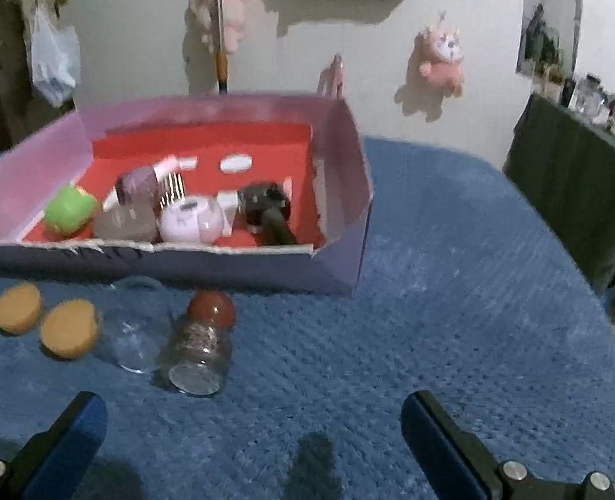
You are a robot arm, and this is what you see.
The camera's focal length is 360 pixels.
The camera is separated from the round table at (485, 267) by 254 millimetres.
Given the red floor at (304, 169) and the green toy at (70, 210), the farther one from the lens is the red floor.
The camera is separated from the white case at (191, 226) by 229 millimetres.
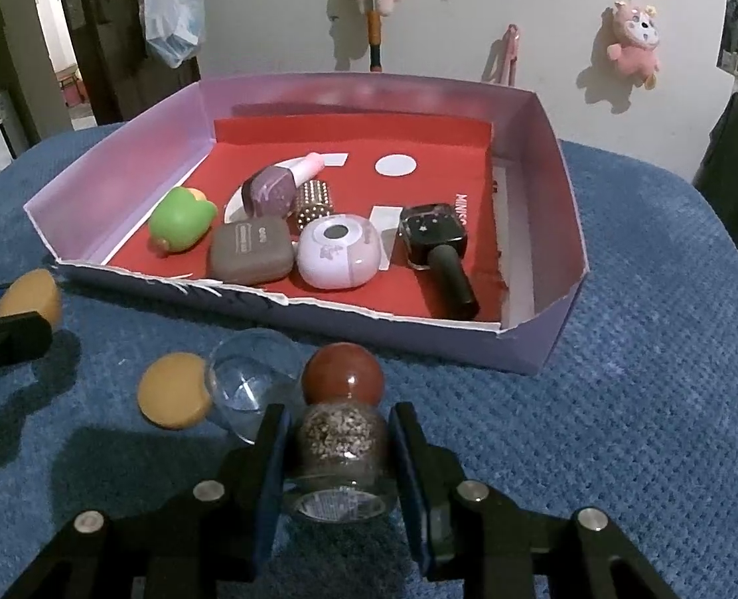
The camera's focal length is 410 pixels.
The camera is separated from the spot at pixel (470, 385) by 182 millimetres.
Given the little bottle at (340, 442) and the spot at pixel (513, 376), the farther one from the lens is the spot at pixel (513, 376).
The camera is separated from the spot at pixel (117, 257) by 249 millimetres.
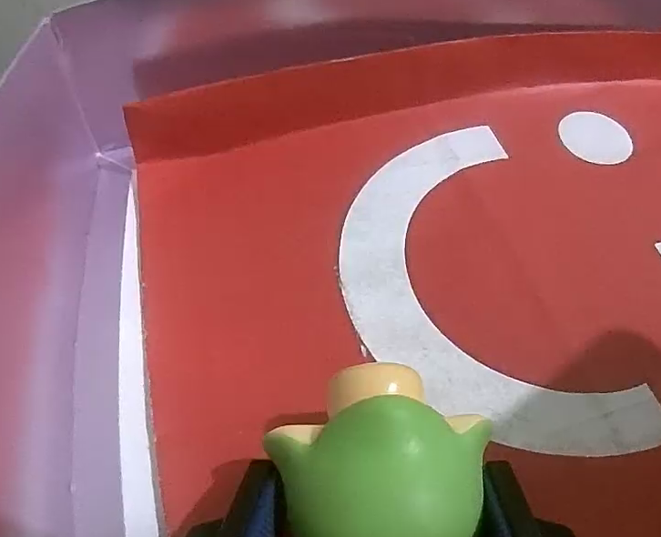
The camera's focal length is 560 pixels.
The camera is separated from the green toy at (381, 509) by 91 millimetres.
Given the spot at pixel (143, 356) and the spot at pixel (249, 501), the farther one from the lens is the spot at pixel (143, 356).
The camera is separated from the spot at pixel (453, 283) by 167 millimetres.
